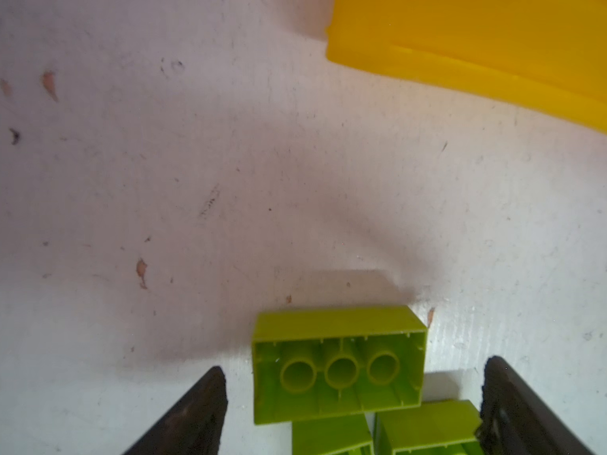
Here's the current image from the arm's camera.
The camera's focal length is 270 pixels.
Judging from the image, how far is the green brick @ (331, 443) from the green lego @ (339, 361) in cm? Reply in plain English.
The straight-line distance between the green brick @ (331, 443) and the green lego @ (339, 361) is 3.5 cm.
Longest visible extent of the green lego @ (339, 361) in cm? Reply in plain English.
The true length of the green lego @ (339, 361), not its pixel size, is 6.4 cm.
